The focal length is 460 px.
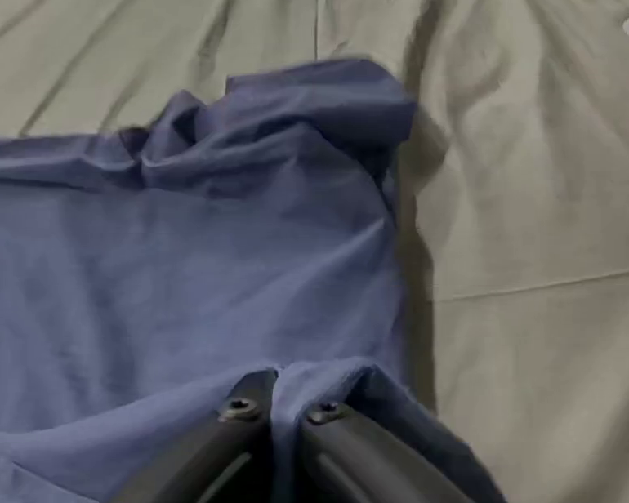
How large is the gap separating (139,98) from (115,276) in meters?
0.195

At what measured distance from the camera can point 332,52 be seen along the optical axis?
37.4 centimetres

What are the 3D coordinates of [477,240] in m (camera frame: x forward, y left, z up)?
(0.249, -0.091, 0.004)

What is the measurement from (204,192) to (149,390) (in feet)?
0.405

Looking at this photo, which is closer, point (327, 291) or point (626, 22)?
point (327, 291)

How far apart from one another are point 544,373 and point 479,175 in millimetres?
130

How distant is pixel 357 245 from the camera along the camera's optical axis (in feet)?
0.764

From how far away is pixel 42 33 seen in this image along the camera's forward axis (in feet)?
1.588

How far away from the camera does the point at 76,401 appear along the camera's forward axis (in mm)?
196

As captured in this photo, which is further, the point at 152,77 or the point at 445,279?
the point at 152,77

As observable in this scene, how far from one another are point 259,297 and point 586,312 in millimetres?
167

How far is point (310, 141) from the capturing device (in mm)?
260

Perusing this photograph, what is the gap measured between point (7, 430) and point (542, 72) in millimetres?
438

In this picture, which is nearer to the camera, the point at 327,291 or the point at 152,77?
the point at 327,291

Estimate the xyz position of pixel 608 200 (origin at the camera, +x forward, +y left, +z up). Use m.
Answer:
(0.256, -0.187, 0.026)

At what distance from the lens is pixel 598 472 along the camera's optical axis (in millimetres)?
170

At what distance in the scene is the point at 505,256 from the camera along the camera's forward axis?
24.2 cm

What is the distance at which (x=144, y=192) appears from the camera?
0.917 ft

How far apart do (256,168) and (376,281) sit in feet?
0.320

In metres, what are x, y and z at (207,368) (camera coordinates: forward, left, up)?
(0.201, 0.047, -0.053)

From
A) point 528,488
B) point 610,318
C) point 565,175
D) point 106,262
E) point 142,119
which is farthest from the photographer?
point 142,119

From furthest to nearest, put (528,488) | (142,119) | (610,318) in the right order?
(142,119)
(610,318)
(528,488)

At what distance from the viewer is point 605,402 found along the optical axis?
0.615 ft
